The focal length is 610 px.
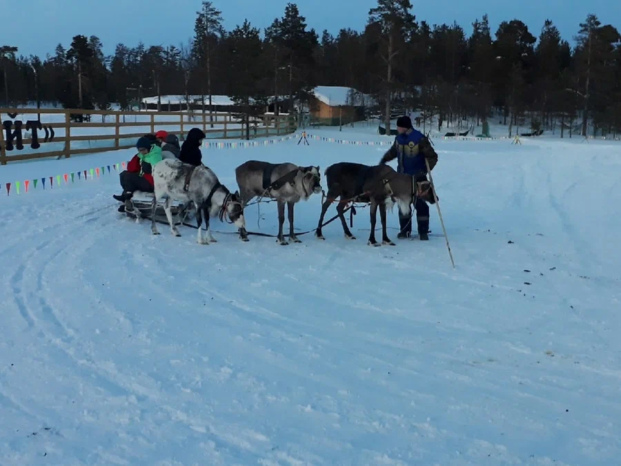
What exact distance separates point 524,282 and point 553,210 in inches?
236

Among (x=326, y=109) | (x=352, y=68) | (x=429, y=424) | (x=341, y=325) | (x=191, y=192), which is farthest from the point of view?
(x=352, y=68)

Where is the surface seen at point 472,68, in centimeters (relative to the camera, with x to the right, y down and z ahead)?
(1985, -2015, 7380)

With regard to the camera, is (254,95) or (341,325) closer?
(341,325)

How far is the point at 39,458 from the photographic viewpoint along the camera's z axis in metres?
3.59

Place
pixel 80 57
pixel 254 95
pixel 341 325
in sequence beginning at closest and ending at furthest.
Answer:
pixel 341 325
pixel 254 95
pixel 80 57

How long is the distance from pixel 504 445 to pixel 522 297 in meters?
3.15

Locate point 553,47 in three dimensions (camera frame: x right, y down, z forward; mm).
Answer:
(30544, -23330, 74954)

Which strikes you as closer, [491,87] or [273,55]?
[273,55]

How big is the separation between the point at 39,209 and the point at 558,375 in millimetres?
9593

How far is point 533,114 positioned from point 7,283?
66145mm

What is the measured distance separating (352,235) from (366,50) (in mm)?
72756

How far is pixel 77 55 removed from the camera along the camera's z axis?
51712 millimetres

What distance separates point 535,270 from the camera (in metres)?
7.57

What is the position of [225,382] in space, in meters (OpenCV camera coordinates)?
(-0.62, 1.09, 4.52)

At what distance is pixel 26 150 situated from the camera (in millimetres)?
18177

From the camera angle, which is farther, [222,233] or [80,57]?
[80,57]

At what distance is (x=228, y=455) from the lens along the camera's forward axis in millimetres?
3583

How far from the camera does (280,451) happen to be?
142 inches

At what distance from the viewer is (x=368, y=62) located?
252ft

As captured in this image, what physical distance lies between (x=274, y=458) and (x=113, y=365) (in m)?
1.83

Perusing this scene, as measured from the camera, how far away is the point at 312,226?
35.8ft

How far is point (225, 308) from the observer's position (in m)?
6.22
